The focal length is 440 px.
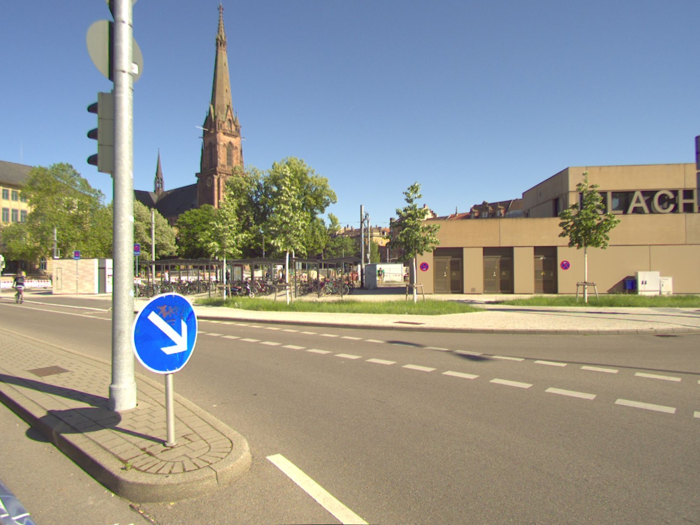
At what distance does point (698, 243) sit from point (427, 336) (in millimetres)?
24133

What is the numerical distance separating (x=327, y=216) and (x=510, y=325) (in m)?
64.2

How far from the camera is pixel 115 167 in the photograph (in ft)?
13.6

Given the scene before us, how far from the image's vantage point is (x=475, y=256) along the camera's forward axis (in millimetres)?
27300

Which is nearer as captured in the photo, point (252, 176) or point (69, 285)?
point (69, 285)

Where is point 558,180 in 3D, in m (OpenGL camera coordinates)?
(13.22, 5.09, -28.26)

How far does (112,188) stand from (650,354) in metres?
8.73

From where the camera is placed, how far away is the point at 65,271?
34.2 metres

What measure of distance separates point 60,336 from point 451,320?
429 inches

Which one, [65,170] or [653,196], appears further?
[65,170]

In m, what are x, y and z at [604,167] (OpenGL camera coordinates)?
(15.18, 5.51, -26.74)

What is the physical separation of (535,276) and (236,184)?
57.7 metres

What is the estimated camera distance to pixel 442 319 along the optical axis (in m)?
14.1

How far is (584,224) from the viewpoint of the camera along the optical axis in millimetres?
19408

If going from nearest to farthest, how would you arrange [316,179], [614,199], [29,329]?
[29,329], [614,199], [316,179]

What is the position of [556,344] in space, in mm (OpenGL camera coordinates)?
(4190, -1613, -9094)

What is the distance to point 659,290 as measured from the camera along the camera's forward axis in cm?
2585

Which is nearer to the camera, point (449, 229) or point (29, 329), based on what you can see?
point (29, 329)

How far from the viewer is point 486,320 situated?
1395 centimetres

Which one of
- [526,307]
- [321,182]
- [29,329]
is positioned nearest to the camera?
[29,329]

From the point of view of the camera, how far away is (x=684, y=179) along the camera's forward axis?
86.8 feet

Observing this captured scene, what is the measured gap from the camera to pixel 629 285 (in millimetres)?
26205

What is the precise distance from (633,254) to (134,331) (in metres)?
27.2
